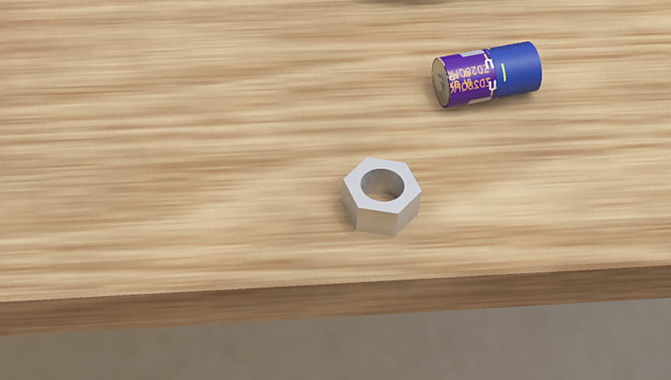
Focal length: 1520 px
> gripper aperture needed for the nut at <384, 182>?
~37 mm
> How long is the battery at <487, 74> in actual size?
~55 mm
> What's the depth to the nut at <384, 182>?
~723 mm
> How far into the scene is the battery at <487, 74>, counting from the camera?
~755 mm
